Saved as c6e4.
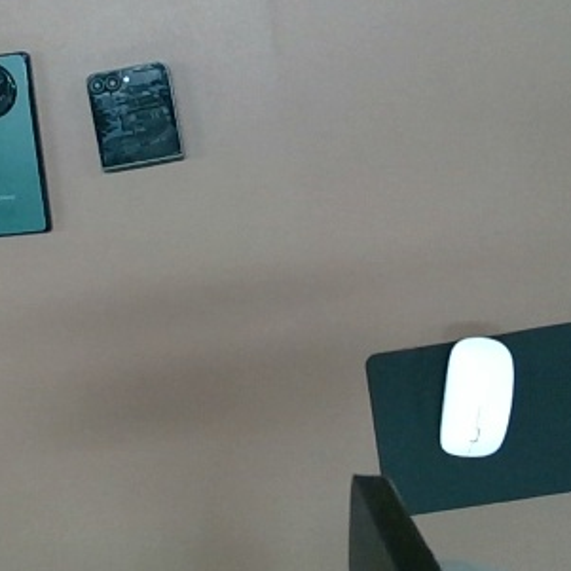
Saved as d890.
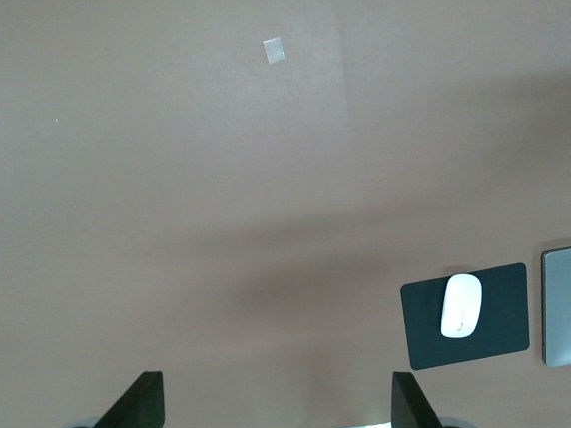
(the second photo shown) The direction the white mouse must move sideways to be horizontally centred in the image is left.
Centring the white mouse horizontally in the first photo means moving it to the left.
